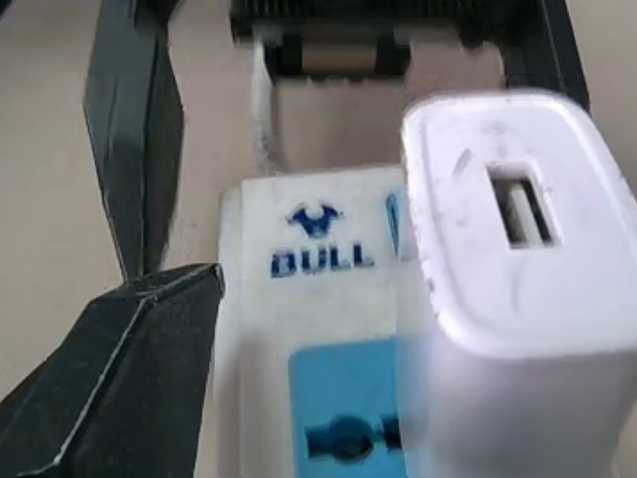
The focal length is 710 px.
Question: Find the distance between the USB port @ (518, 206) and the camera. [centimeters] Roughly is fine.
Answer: Approximately 8 cm

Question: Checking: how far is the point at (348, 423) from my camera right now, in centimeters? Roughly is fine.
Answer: Approximately 11 cm

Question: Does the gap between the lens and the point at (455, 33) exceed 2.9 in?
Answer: Yep

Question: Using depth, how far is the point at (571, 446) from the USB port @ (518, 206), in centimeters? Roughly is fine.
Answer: Approximately 3 cm

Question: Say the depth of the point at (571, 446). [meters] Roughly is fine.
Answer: Approximately 0.07 m

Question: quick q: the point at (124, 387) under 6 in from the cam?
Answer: Yep

